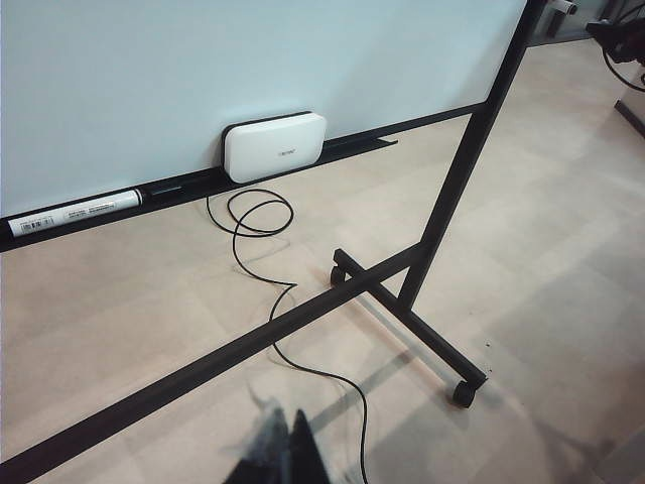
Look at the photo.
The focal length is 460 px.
How far does the camera sit from the white eraser @ [274, 146]? I need it in cm. Digits only.
Answer: 49.7
How far does the camera sit from the black wheeled stand leg @ [403, 314]? I need it in cm. Digits only.
Answer: 119.4
How far does the camera sit from the spot at [614, 454]? I need it in cm. Digits only.
Answer: 100.2
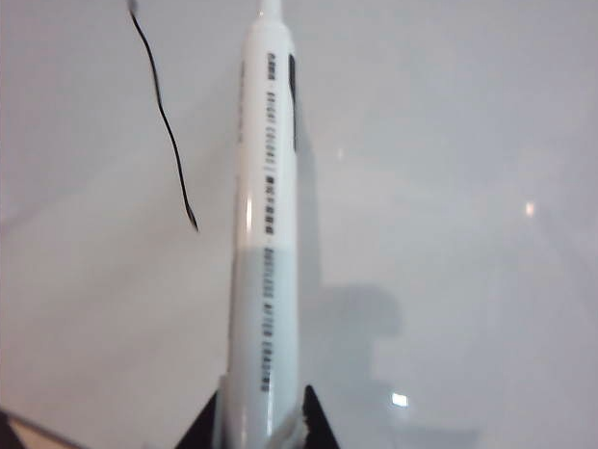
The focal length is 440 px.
How far does the camera sit from the spot at [65, 348]? I need it in cm. Digits only.
Answer: 50.2
How far does the camera sit from the spot at [256, 402]? I need it in cm. Digits only.
Answer: 8.8
How far does the camera sit from the spot at [152, 435]? I need it in cm. Digits only.
Answer: 50.0
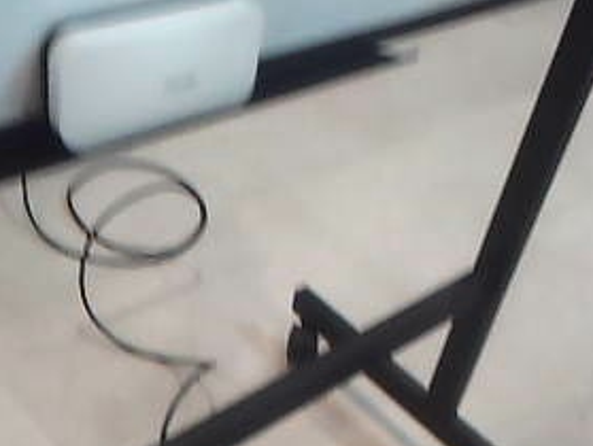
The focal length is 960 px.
How far does the camera sit from the spot at [60, 264]? I need it in cm. Digits only.
Answer: 145.8
How far does the camera sit from the spot at [311, 111]? I need it in cm. Digits only.
Answer: 193.9
How far does the camera sit from the spot at [58, 54]? I need it in cm. Digits only.
Answer: 47.3
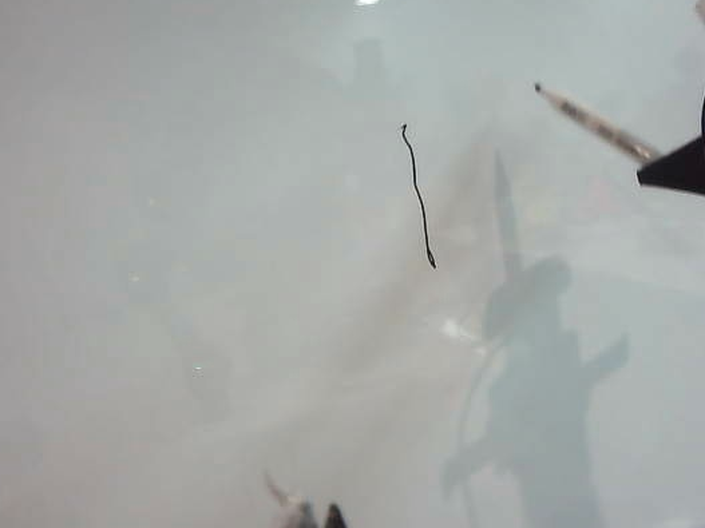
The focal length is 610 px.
How far does the camera sit from the stroke @ [416, 197]? I need it in cm. Digits only.
Answer: 53.6
How far does the camera sit from the spot at [377, 246]? I need it in cm. Digits only.
Answer: 53.4
How far does the camera sit from the spot at [586, 12]? I need it in cm. Digits only.
Answer: 55.1
